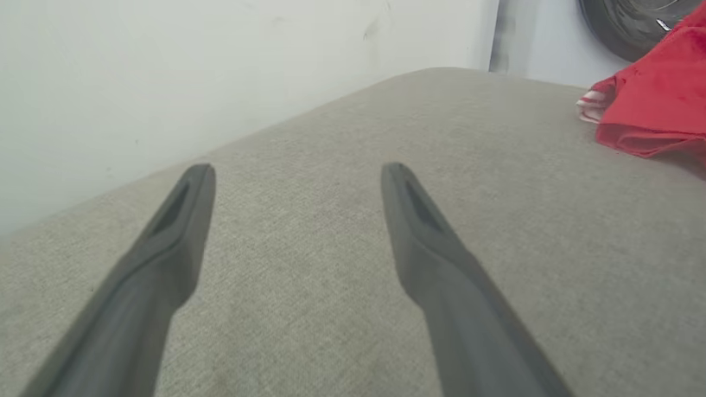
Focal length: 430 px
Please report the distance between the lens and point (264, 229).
9.9 in
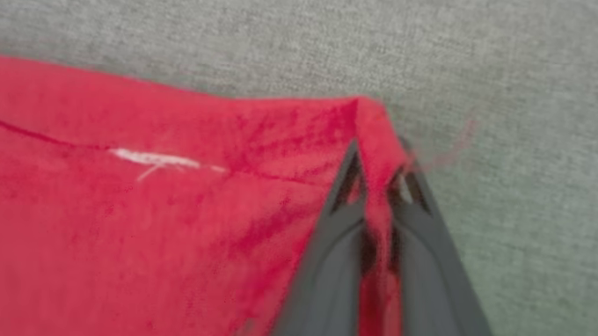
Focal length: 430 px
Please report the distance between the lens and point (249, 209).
4.4 in
